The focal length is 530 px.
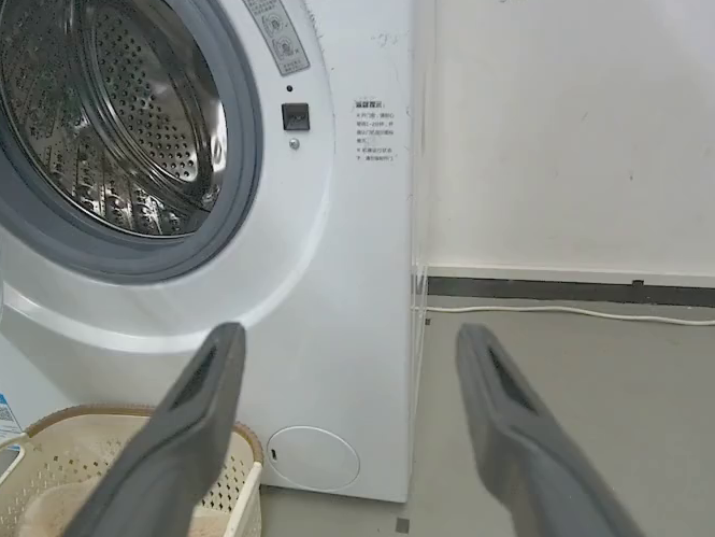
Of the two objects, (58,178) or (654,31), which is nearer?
(58,178)

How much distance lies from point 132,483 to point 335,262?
1.350 feet

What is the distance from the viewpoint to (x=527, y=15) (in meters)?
0.849

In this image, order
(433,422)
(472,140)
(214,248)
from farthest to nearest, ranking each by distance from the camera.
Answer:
1. (472,140)
2. (433,422)
3. (214,248)

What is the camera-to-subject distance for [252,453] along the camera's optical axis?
57.4cm

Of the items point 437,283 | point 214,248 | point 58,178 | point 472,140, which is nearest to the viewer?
point 214,248

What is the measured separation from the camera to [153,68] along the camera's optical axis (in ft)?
2.265

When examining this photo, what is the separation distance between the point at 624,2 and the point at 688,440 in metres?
0.645

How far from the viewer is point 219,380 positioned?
0.093 metres

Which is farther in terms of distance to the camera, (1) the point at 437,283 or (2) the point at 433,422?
(1) the point at 437,283

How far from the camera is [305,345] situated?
53.3 centimetres

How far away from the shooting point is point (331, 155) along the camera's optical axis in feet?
1.481

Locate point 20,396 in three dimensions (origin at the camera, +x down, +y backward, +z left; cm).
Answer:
(16.5, -65.6, 43.7)

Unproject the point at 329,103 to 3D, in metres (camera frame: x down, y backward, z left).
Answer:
(-0.131, -0.432, 0.023)

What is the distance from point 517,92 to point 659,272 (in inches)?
17.07

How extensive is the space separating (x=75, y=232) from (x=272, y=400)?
285 millimetres

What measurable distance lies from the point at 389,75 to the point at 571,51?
1.940ft

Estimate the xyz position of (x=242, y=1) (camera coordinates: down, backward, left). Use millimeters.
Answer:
(-202, -412, 88)

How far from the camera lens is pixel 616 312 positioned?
1019 mm

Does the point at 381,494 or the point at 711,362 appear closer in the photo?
the point at 381,494

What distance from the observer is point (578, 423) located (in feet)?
2.552

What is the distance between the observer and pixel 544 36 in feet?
2.820

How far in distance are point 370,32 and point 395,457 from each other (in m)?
0.433
